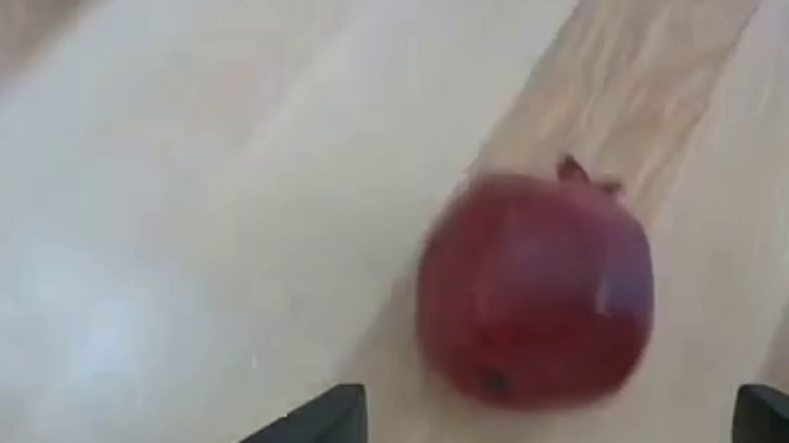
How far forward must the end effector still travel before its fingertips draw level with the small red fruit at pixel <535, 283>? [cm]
1.3 cm
